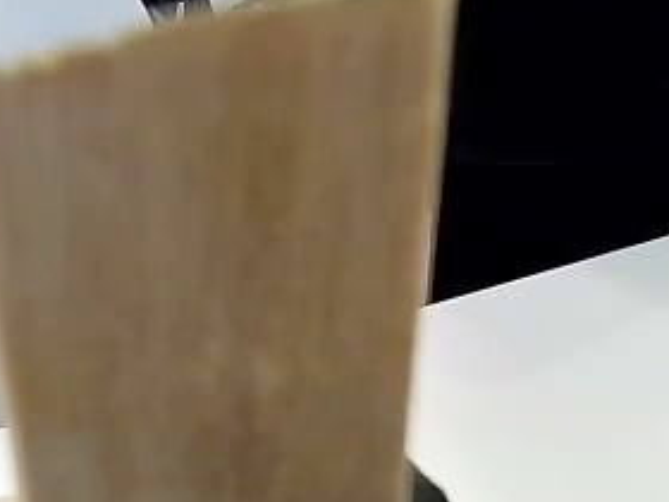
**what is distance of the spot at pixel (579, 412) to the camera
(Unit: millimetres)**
396 mm

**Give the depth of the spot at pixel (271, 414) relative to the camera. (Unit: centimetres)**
5.2 cm

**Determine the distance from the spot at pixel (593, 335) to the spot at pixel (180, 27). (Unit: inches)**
17.6 in

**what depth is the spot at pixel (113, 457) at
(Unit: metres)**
0.050 m

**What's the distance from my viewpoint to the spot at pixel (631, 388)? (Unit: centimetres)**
40.6 cm

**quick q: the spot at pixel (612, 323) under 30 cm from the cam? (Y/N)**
N

